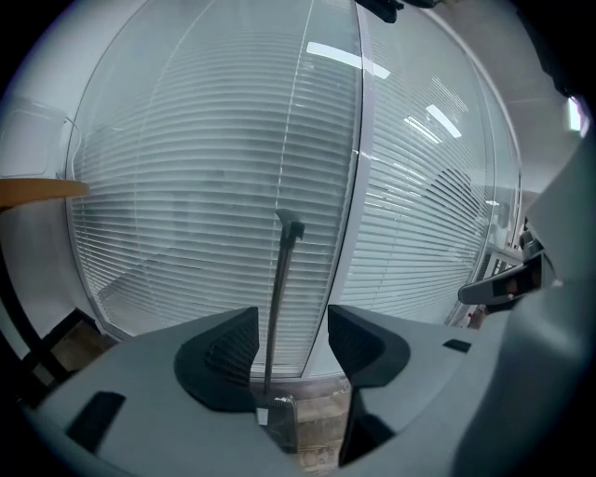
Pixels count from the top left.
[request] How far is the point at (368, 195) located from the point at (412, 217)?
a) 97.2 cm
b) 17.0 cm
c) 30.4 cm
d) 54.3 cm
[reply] b)
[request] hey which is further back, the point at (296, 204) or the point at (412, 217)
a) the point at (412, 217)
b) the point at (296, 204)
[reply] a)
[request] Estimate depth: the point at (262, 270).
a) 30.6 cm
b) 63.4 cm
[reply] a)
